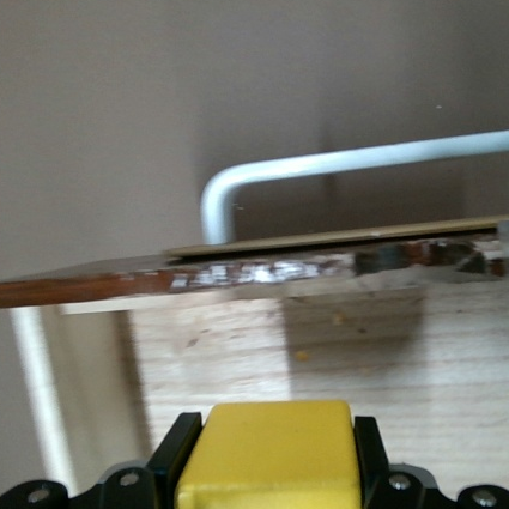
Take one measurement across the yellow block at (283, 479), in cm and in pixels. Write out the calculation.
True size ≈ 4.6 cm
Opposite edges: (181, 479), (358, 479)
Apparent size = 358 - 181 = 177 px
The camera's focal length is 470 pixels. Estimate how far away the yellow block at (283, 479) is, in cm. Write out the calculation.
Distance from the camera = focal length · true size / apparent size = 470 · 4.6 / 177 = 12.2 cm
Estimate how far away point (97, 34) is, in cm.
31.5
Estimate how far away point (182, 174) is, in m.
0.329
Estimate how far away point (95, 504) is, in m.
0.112
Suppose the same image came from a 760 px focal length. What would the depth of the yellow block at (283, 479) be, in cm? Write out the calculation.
Distance from the camera = focal length · true size / apparent size = 760 · 4.6 / 177 = 19.8 cm
